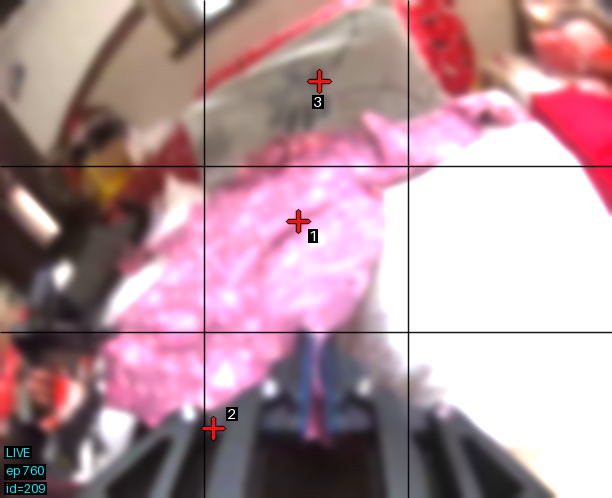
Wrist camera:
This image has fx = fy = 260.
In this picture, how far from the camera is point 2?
0.06 metres
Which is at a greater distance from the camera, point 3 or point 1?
point 3
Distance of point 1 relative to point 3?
0.32 metres
